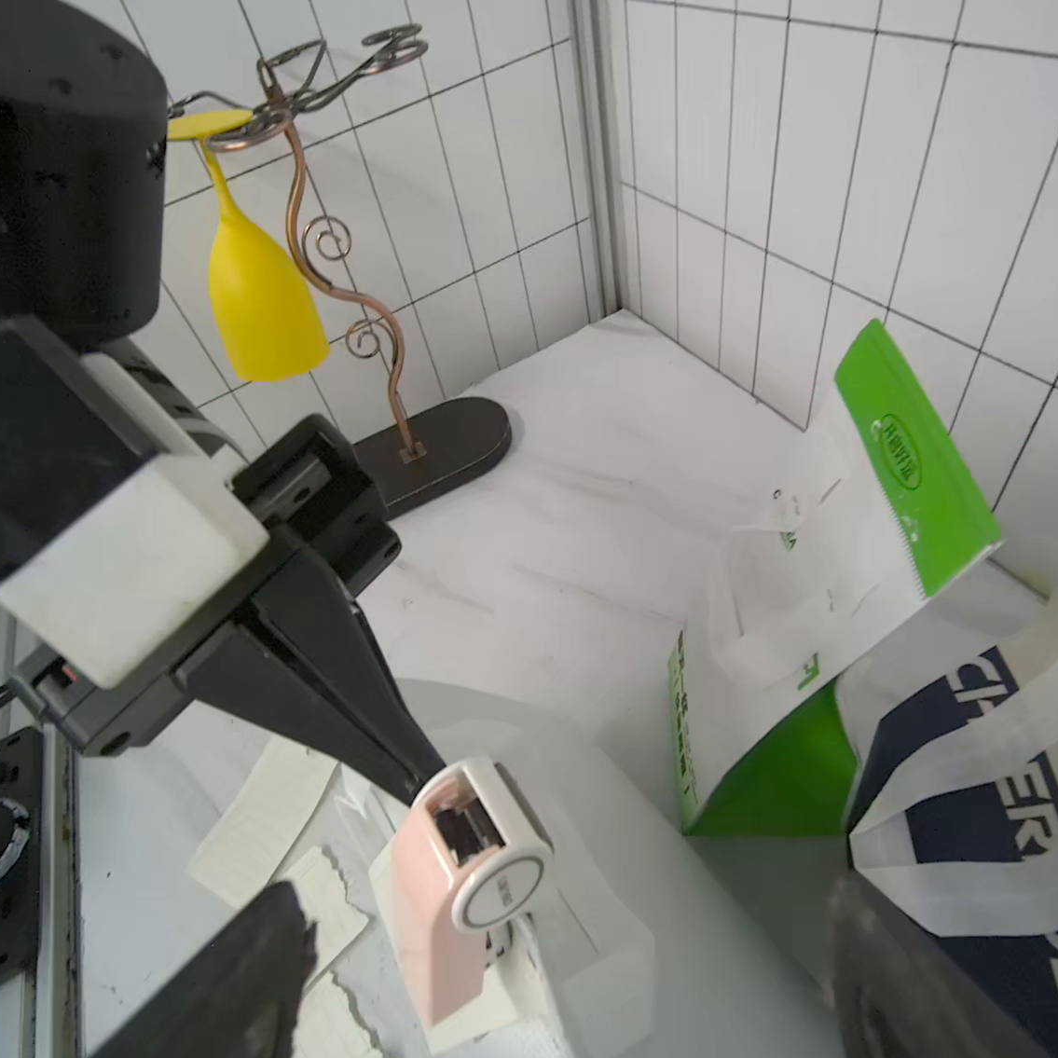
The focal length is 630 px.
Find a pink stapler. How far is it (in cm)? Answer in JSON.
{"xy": [468, 848], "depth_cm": 14.2}
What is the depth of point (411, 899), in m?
0.150
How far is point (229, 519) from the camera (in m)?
0.106
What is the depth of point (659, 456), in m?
0.627
